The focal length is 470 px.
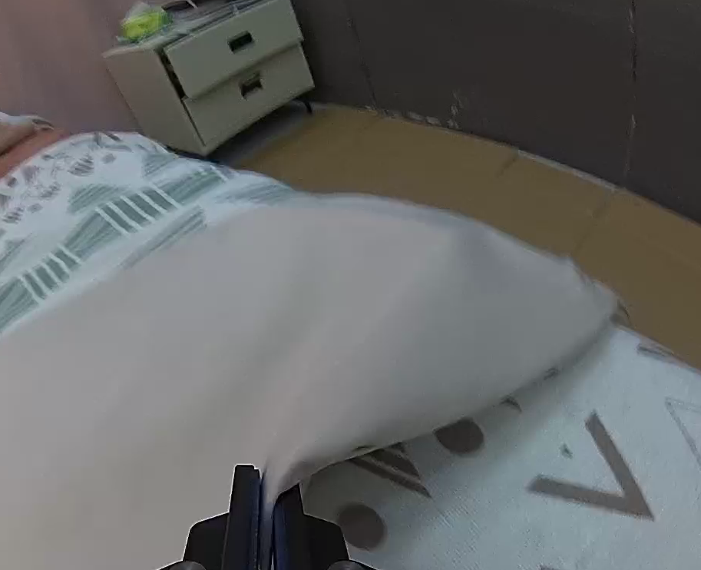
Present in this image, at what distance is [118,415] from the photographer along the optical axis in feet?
0.587

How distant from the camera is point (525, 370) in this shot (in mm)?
164

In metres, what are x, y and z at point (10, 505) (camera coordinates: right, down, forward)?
(-0.145, 0.093, 0.156)

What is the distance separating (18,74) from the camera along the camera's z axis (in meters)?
0.908

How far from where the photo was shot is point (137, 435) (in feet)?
0.557

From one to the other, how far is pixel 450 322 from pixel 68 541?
0.164m

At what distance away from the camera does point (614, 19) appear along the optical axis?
2.455ft

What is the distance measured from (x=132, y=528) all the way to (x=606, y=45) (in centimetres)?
106.5

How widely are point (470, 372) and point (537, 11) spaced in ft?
3.269

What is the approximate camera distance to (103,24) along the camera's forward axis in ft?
3.333

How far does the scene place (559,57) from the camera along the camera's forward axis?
899 millimetres

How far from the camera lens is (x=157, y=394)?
0.182m

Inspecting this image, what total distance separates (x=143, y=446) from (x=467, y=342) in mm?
126

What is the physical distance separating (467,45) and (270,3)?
1.694 ft

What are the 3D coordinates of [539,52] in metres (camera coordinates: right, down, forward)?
(0.427, -0.513, 0.924)

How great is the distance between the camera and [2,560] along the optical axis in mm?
139

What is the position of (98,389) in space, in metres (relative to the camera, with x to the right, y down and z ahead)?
(-0.111, 0.045, 0.191)
